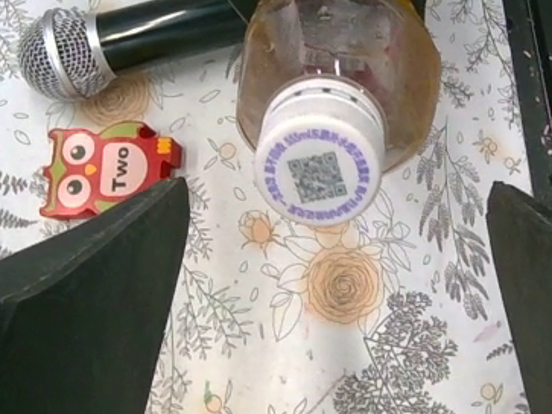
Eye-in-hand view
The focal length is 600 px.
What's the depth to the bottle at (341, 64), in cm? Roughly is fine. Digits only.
16

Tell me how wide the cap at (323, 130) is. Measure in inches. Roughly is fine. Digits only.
1

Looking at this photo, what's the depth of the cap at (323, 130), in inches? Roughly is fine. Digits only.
5

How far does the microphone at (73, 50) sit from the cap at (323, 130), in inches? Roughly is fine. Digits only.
9

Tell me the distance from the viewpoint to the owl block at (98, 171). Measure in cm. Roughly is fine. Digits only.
32

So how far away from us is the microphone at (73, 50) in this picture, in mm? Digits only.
306

